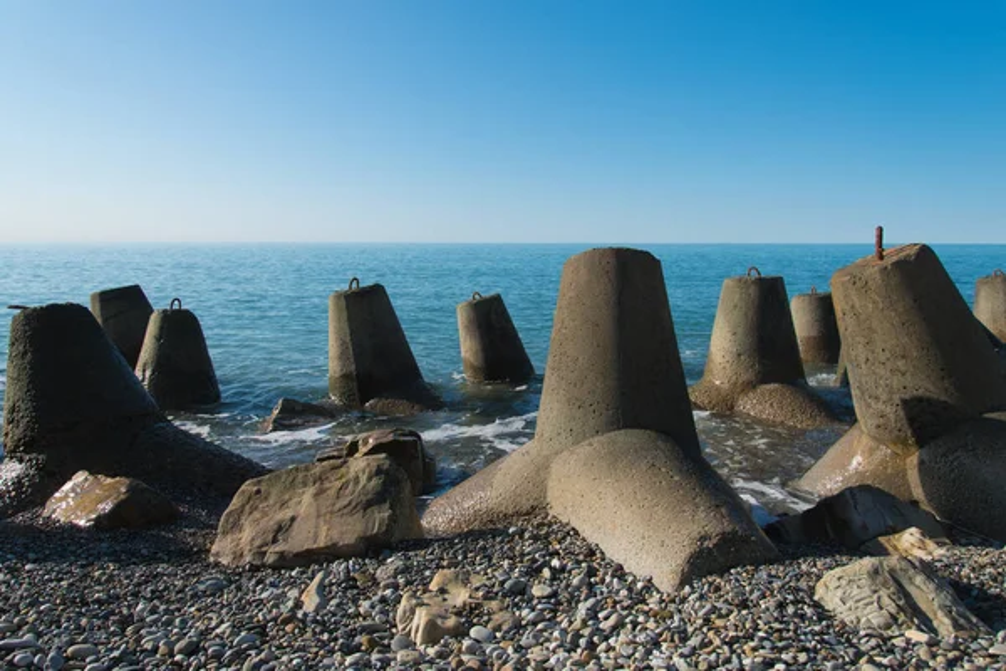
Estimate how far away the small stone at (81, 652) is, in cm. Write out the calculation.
Edge pixels: (65, 652), (98, 651)
Actual size: about 13.6 cm
Apparent size = sqrt((98 - 65)^2 + (652 - 651)^2) = 33 px
Focal length: about 780 px
Distance from the camera = focal length * actual size / apparent size = 780 * 13.6 / 33 = 321.5 cm
